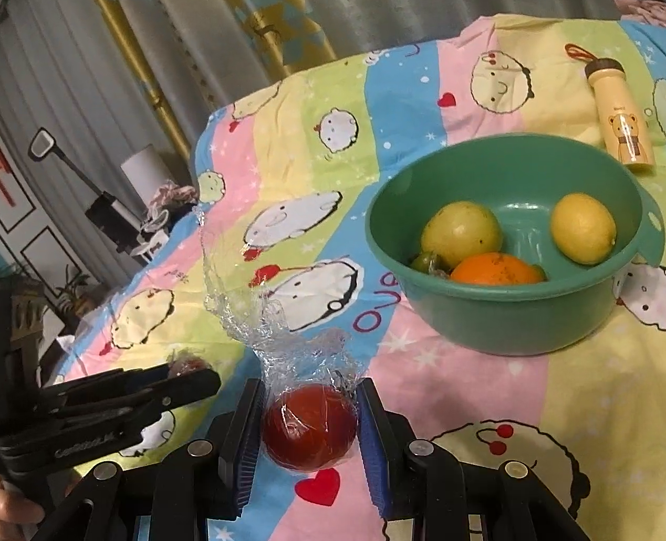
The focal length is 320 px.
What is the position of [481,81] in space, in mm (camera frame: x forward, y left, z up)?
(356, -206, 262)

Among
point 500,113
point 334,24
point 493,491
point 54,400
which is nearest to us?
point 493,491

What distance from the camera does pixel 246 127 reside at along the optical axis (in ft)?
1.957

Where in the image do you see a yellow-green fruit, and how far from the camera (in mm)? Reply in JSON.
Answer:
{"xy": [460, 232], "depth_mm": 227}

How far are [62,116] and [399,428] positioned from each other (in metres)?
2.050

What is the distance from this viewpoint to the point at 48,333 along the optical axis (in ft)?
4.856

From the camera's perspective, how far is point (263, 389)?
4.34 inches

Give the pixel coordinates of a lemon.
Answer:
(584, 227)

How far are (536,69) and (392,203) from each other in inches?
13.05

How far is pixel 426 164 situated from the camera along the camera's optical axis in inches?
10.88

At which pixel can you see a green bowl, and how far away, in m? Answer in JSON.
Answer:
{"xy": [496, 323], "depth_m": 0.148}

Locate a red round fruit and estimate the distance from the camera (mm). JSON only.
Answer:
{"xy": [312, 433], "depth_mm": 94}

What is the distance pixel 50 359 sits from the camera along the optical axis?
1.405 m

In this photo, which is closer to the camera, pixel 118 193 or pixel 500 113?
pixel 500 113

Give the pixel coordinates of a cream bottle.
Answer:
(624, 117)

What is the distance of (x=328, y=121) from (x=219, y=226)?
0.280m

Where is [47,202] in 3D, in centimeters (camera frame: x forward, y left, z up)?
(164.2, 205.4, 57.4)

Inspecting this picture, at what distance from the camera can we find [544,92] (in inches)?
12.55

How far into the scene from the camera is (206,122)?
1.013 metres

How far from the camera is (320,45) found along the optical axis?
31.64 inches

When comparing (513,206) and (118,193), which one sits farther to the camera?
(118,193)

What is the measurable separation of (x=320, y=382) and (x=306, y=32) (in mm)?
1010
